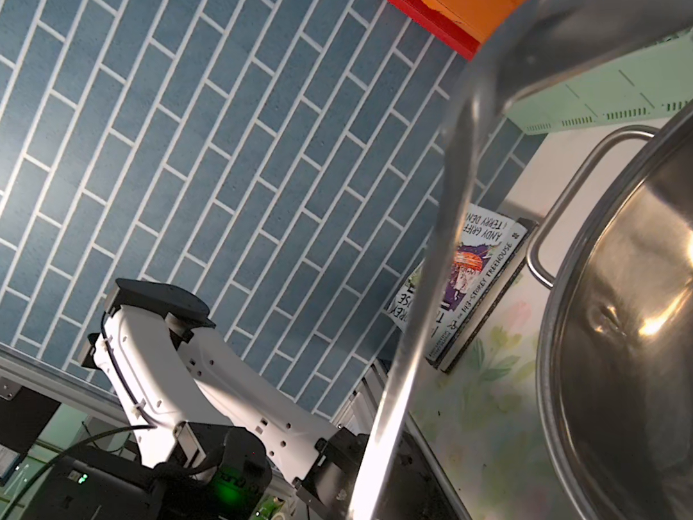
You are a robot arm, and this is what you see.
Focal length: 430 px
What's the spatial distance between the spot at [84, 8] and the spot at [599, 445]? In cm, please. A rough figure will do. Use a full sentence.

The distance from the spot at [84, 8] to the spot at [599, 445] is 70 cm.

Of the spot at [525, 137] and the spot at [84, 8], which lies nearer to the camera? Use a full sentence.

For the spot at [525, 137] versus the spot at [84, 8], closer to the camera is the spot at [84, 8].

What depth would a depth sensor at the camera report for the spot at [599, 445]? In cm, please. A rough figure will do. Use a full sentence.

Seen from the camera, the spot at [599, 445] lies at a depth of 21 cm.

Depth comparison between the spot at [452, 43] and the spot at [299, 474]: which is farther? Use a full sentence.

Looking at the spot at [452, 43] and the spot at [299, 474], the one further back is the spot at [452, 43].

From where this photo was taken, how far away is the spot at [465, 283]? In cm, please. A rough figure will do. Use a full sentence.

From where the picture was taken, the spot at [465, 283] is about 58 cm away.

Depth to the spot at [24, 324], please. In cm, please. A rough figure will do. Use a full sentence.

The spot at [24, 324] sits 65 cm from the camera.

